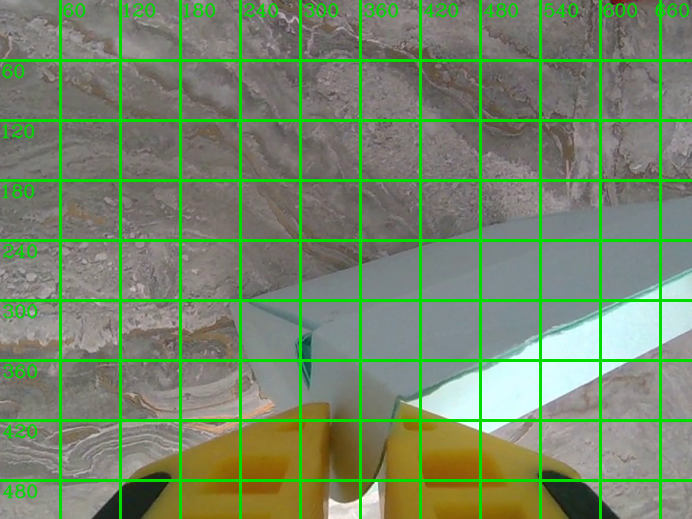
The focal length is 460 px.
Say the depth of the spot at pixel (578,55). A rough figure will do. 284 mm
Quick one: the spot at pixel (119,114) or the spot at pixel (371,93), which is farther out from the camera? the spot at pixel (371,93)
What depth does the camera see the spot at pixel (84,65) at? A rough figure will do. 180 mm
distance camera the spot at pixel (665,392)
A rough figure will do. 304 mm
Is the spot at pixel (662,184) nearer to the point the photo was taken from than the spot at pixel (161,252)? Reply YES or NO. NO
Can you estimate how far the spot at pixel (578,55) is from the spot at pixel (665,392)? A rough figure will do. 228 mm
